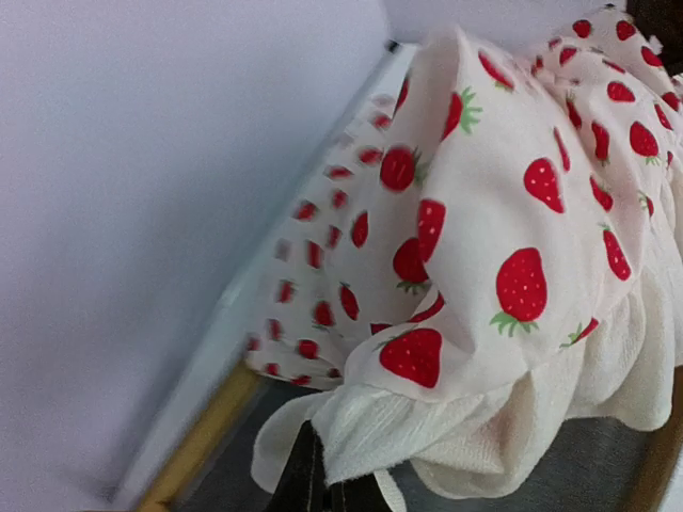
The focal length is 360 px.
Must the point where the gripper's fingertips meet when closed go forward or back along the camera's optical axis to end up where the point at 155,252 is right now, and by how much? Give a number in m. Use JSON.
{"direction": "forward", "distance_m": 0.283}

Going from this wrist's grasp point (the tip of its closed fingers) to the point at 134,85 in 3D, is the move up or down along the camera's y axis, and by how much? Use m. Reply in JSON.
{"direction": "up", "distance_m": 0.223}

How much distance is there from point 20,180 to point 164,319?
0.754ft

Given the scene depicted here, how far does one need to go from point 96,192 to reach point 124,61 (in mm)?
137

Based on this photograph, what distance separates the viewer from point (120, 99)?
305 millimetres

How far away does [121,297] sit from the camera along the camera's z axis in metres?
0.35

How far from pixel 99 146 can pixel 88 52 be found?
96 millimetres

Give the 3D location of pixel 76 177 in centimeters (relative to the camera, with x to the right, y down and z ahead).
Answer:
(-24.9, -7.0, 29.0)

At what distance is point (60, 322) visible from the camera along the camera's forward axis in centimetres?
30.0

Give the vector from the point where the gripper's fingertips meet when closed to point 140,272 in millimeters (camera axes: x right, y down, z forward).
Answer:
(-212, -27, 273)

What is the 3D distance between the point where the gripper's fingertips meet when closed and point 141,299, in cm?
35.2

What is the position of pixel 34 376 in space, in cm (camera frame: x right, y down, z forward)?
(-31.3, 13.3, 27.8)

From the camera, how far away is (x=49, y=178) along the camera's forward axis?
26.6 cm

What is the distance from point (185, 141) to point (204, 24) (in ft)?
0.47

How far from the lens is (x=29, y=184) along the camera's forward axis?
24.9 cm

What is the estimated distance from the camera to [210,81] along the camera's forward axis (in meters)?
0.38

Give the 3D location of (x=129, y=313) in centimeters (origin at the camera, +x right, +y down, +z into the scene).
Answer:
(-22.7, 7.2, 36.3)

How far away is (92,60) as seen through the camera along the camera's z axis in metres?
0.27

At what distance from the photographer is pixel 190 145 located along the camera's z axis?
0.38 m

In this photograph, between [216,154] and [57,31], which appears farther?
[216,154]

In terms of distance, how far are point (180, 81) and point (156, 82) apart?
0.101ft

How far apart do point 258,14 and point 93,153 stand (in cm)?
27.3

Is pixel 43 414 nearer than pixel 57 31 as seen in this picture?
No

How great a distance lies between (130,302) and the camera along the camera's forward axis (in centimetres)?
36.3
